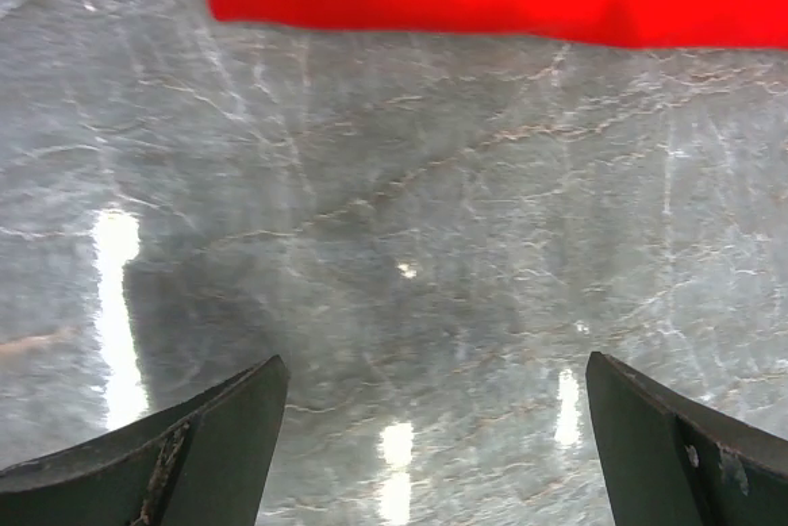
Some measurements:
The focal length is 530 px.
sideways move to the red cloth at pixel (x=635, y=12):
right: 6.0 cm
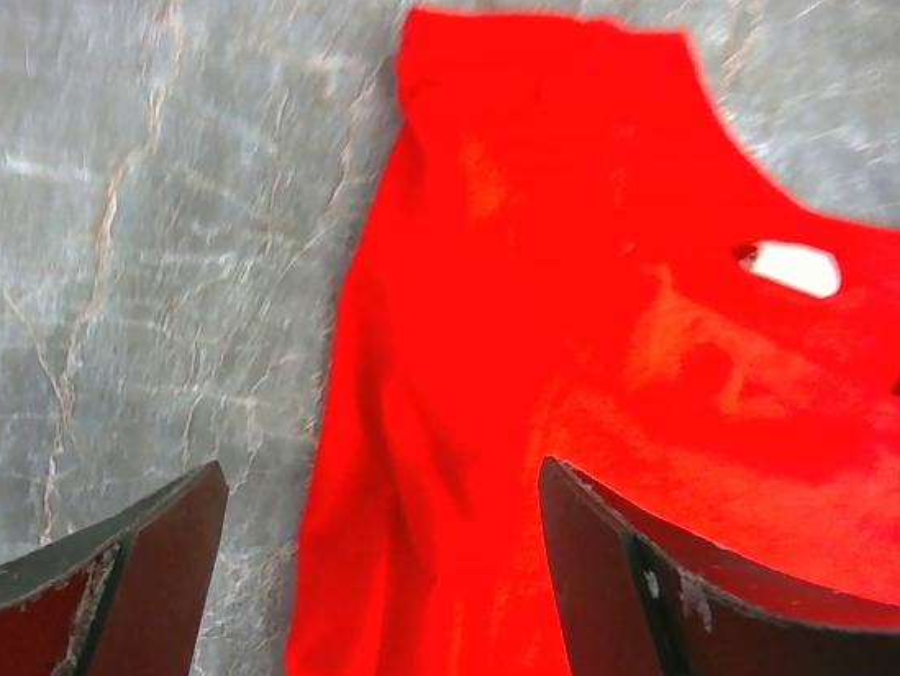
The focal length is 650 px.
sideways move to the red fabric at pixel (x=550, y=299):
right: 4.8 cm
